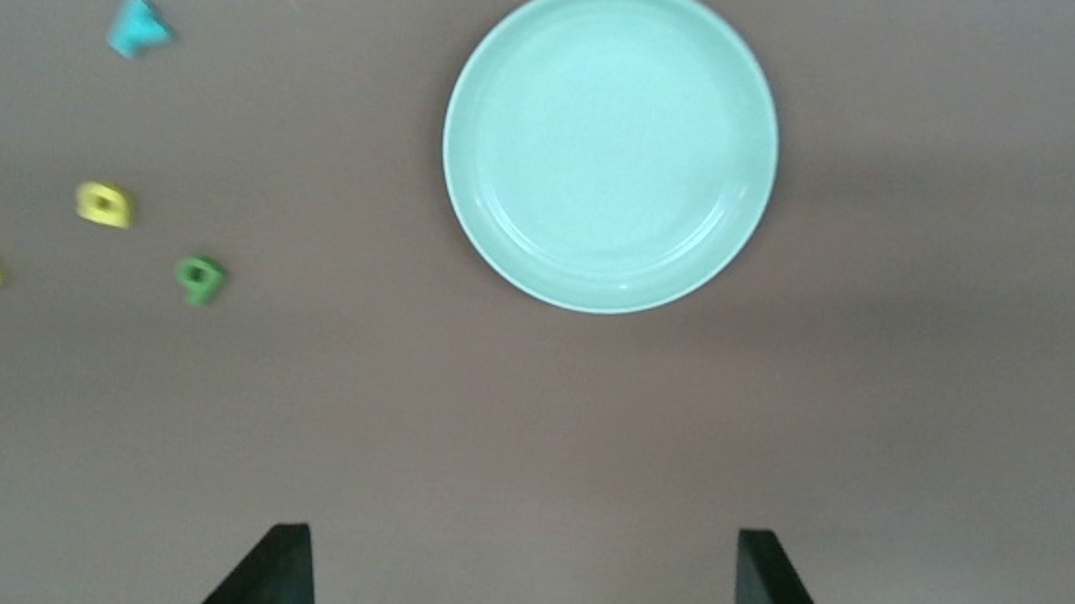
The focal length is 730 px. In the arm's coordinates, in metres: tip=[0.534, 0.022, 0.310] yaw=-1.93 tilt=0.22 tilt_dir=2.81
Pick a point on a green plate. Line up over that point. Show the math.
Green plate: at (614, 124)
Spot straight below the gripper: (552, 211)
Error right in the picture ≈ 0.039 m
Error up in the picture ≈ 0.055 m
Picture right, in the arm's axes = (cos(yaw), sin(yaw)) = (cos(-1.93), sin(-1.93)) = (-0.352, -0.936)
Picture up, in the arm's axes = (-sin(yaw), cos(yaw)) = (0.936, -0.352)
Move = error right × picture right + error up × picture up = 0.039 × (-0.352, -0.936) + 0.055 × (0.936, -0.352) = (0.038, -0.056) m
Goal = tip + move = (0.534, 0.022) + (0.038, -0.056) = (0.572, -0.034) m
Distance to move = √(0.038² + (-0.056)²) = 0.068 m
Lined up before moving (within 0.02 m)? 0.068 ≥ 0.02, so no
